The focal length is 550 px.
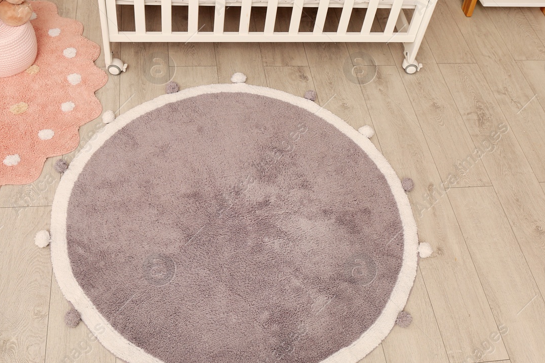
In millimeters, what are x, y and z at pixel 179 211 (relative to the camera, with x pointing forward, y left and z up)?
(1750, 296, -95)

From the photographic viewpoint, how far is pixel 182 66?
2137 mm

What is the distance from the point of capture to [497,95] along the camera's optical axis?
224 centimetres

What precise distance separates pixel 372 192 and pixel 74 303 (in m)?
1.00

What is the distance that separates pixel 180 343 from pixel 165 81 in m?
1.02

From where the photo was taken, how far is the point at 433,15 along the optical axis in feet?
8.12

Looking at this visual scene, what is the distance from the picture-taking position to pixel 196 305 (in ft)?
5.19

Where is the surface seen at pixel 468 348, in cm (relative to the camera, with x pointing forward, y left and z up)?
(161, -56, -48)

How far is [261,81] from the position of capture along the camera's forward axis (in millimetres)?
2128

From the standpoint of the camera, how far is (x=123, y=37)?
6.41 ft

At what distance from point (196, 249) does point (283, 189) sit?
0.36 metres

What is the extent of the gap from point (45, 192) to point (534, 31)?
7.21 ft

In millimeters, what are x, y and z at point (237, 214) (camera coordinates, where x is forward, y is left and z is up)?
(1767, 114, -107)

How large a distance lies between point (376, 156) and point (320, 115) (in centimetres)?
26

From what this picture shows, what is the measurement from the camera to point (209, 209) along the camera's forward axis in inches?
69.4

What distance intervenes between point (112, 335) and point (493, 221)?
1273 millimetres

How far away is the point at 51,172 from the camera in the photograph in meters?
1.80

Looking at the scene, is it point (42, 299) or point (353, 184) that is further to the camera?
point (353, 184)

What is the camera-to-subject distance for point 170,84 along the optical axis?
2.03m

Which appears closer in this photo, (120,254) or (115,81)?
(120,254)
